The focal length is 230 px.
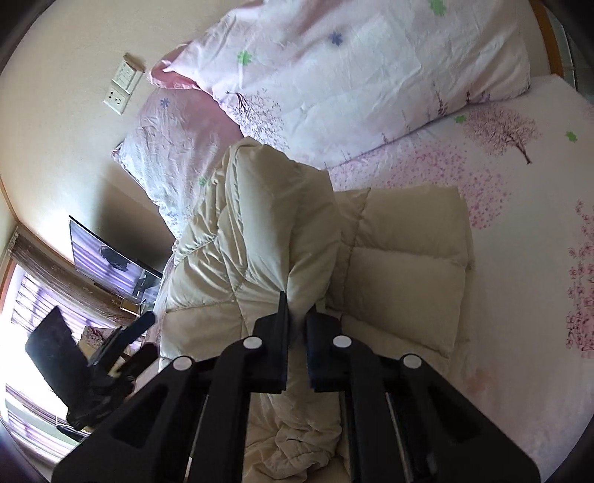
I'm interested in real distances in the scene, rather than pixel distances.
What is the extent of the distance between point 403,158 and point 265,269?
0.264 metres

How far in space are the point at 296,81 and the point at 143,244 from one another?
1.004 metres

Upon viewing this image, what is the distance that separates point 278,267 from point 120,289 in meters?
2.554

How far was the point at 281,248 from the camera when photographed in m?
0.098

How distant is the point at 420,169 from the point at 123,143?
69.5 cm

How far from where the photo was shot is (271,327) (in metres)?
0.085

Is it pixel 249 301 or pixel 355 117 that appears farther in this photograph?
pixel 355 117

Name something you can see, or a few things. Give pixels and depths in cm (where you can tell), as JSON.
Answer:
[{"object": "bright window", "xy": [30, 297]}, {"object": "coat", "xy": [260, 230], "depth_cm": 9.8}, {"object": "TV screen", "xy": [108, 260]}]

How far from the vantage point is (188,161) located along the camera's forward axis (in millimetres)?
427

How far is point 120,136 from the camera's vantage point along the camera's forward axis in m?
0.491

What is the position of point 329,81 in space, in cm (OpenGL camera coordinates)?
(4.4, 20.5, -23.0)

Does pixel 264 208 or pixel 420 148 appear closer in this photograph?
pixel 264 208

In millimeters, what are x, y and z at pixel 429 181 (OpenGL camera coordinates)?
(158, 74, -226)

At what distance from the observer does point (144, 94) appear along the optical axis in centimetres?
38.9

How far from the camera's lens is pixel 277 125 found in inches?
12.77

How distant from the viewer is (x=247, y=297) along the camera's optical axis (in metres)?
0.120

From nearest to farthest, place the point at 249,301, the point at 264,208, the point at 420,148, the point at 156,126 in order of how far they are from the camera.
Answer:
the point at 264,208
the point at 249,301
the point at 420,148
the point at 156,126

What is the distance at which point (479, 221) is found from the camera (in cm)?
16.5
